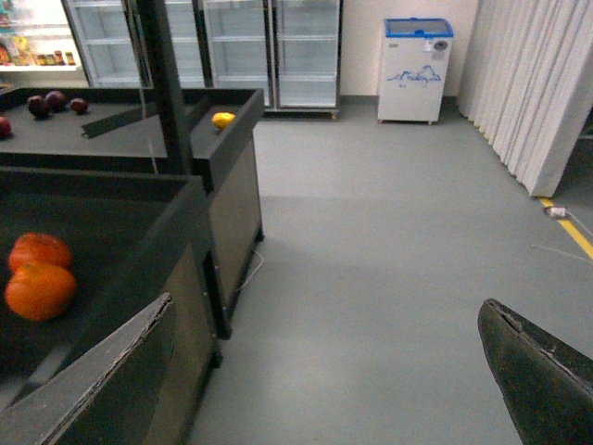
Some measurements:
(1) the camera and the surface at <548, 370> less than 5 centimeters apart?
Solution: no
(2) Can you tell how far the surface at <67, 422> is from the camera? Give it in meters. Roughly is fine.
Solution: 0.06 meters
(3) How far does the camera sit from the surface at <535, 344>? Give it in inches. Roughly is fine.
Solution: 3 inches
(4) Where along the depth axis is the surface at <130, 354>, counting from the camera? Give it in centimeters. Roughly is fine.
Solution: 8 centimeters
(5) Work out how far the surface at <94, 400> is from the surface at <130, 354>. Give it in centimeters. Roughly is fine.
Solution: 1 centimeter
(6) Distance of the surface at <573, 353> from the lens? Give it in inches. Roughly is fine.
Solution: 3 inches
